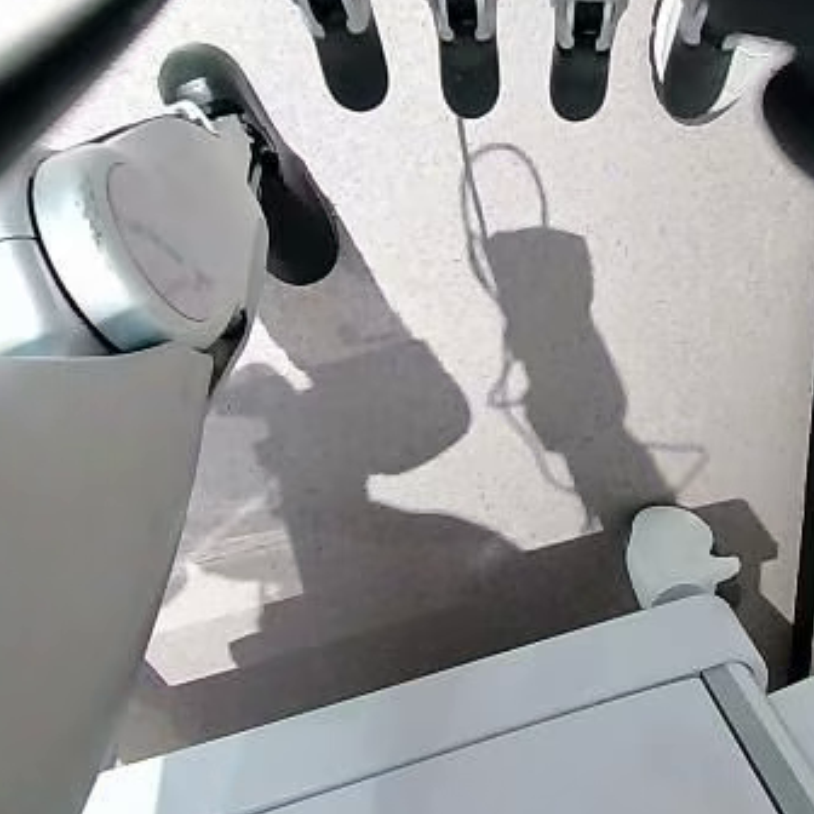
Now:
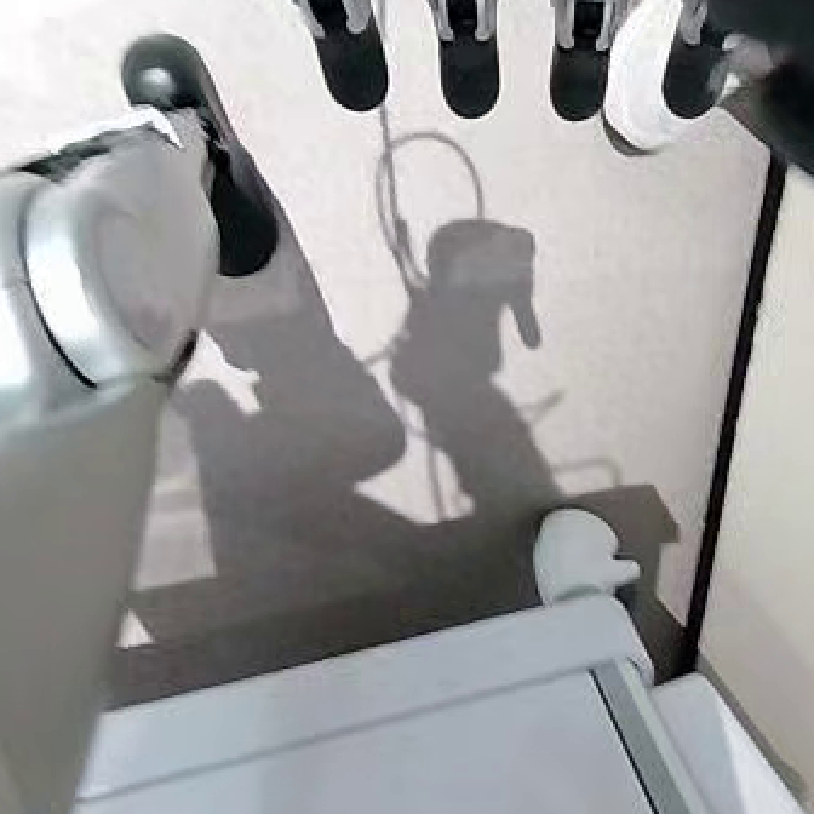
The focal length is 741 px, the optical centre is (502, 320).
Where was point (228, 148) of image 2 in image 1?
[276, 151]
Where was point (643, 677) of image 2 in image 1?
[757, 680]
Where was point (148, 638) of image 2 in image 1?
[242, 662]
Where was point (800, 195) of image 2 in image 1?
out of view
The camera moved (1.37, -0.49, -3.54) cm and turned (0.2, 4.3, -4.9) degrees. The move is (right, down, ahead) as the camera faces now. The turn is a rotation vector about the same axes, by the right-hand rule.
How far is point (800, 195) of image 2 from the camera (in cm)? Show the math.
Same point in image 1: out of view, so can't triangulate
Depth ≈ 68.1 cm
